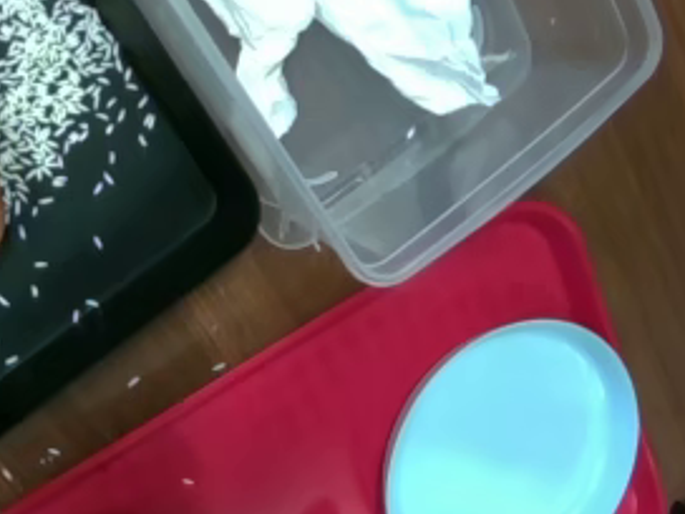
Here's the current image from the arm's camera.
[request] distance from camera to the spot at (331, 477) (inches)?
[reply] The depth is 18.9 in.
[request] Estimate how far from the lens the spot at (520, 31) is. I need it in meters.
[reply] Somewhere near 0.458 m.
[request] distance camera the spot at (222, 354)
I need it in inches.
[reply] The spot at (222, 354) sits about 17.2 in away.
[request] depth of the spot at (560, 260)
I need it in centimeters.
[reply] Estimated at 51.5 cm.
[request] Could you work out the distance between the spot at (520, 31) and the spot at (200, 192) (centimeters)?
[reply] About 19.8 cm apart.
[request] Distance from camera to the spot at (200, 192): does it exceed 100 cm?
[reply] No.
